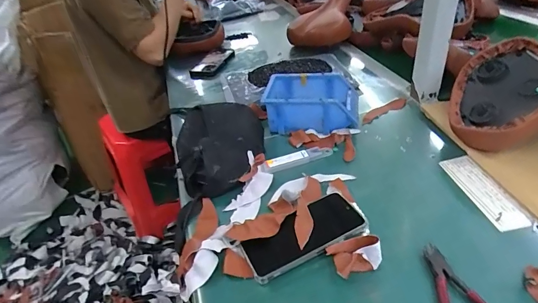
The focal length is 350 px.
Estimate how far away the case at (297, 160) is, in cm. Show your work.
Endpoints: (262, 168), (331, 148)
Real span: about 12.2 cm
Apparent span = sqrt((331 - 262)^2 + (168 - 148)^2) = 72 px
Distance from the camera = focal length * real span / apparent span = 350 * 12.2 / 72 = 59.3 cm
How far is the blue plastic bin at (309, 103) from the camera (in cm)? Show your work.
Endpoints: (260, 102), (358, 99)
Real span: about 19.3 cm
Apparent span = sqrt((358 - 260)^2 + (102 - 99)^2) = 98 px
Distance from the camera = focal length * real span / apparent span = 350 * 19.3 / 98 = 68.9 cm
